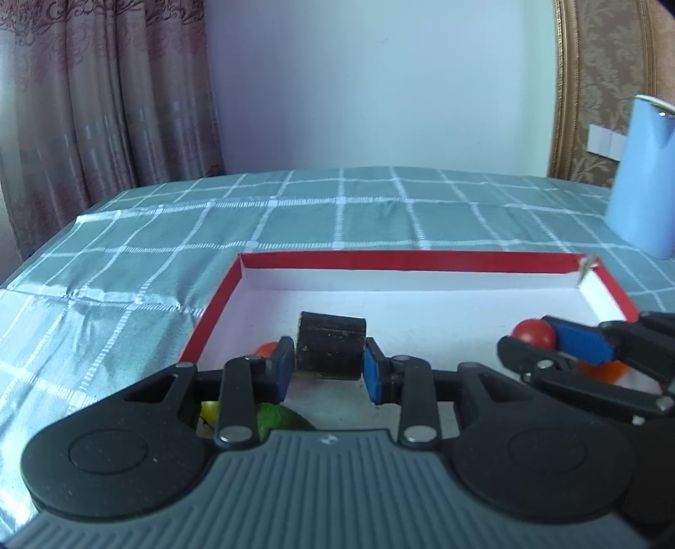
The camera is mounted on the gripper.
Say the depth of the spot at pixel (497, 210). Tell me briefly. Roughly 38.2 cm from the viewpoint.
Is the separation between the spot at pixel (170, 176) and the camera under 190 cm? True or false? true
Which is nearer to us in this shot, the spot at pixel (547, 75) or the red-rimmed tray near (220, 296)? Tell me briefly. The red-rimmed tray near (220, 296), by the look of it.
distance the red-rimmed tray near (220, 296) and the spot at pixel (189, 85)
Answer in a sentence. I'd say 112.9 cm.
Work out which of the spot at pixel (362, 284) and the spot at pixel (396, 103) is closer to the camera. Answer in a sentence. The closer one is the spot at pixel (362, 284).
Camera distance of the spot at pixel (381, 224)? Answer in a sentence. I'd say 35.3 cm.
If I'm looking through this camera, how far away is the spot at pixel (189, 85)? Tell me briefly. Looks like 96.3 cm.
